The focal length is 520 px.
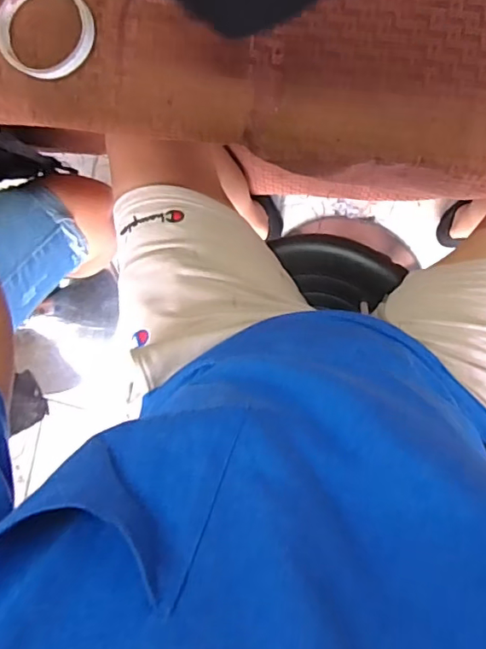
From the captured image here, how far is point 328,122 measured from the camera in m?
0.43

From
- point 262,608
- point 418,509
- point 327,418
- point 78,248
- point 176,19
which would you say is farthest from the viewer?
point 78,248

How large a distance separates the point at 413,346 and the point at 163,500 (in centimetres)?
31.3

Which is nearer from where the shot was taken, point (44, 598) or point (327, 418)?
point (44, 598)

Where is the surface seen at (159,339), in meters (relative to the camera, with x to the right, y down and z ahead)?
(-0.081, 0.005, 0.570)

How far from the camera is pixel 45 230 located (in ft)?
2.33

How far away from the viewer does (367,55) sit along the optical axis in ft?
1.35

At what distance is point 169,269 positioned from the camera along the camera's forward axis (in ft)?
1.88

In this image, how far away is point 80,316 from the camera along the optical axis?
1.12 meters

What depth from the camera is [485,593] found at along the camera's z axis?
0.816ft

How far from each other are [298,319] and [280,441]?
219 mm

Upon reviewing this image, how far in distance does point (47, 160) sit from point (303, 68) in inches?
16.93

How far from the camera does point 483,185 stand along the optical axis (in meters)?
0.44

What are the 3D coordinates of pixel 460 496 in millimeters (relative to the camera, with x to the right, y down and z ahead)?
(119, 87, 284)

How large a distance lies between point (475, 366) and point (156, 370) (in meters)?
0.32

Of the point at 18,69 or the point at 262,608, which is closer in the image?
the point at 262,608

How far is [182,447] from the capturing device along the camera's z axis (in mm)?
314

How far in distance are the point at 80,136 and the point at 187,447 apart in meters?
0.48

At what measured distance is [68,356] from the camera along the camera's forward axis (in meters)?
1.28

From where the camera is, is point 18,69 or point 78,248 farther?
point 78,248

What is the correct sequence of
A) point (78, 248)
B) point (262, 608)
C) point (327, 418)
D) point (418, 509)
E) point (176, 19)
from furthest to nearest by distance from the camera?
point (78, 248), point (176, 19), point (327, 418), point (418, 509), point (262, 608)

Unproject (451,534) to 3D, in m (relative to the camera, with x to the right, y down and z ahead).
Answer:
(0.107, 0.100, 0.271)
